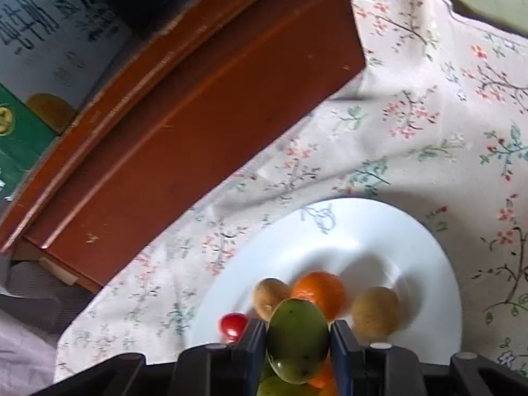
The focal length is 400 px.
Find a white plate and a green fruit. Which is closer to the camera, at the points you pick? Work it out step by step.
White plate: pixel (373, 244), depth ≈ 24.9 cm
Green fruit: pixel (296, 338), depth ≈ 13.7 cm
Compare the depths: 13.7 < 24.9
Closer to the camera: green fruit
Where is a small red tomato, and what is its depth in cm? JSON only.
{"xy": [228, 323], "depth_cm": 27.0}
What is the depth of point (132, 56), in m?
0.284
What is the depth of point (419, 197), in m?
0.254
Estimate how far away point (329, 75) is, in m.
0.336
